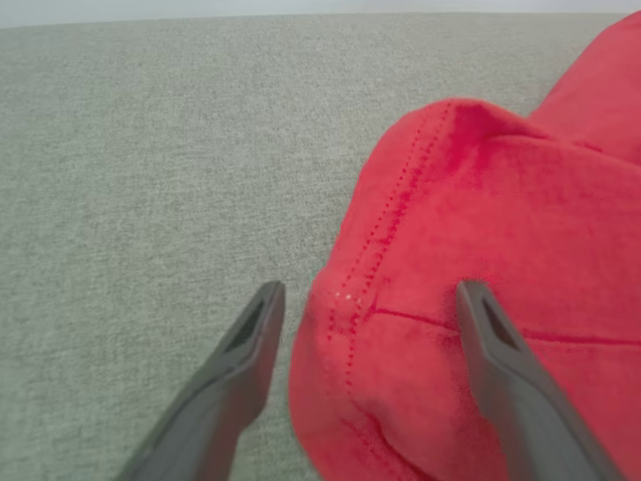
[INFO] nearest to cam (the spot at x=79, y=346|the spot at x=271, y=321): the spot at x=271, y=321
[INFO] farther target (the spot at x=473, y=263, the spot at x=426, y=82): the spot at x=426, y=82
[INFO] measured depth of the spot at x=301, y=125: 7.4 inches
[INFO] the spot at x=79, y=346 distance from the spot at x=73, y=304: 0.6 inches
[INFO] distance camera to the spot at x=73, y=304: 5.1 inches
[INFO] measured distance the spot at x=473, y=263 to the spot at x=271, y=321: 2.2 inches
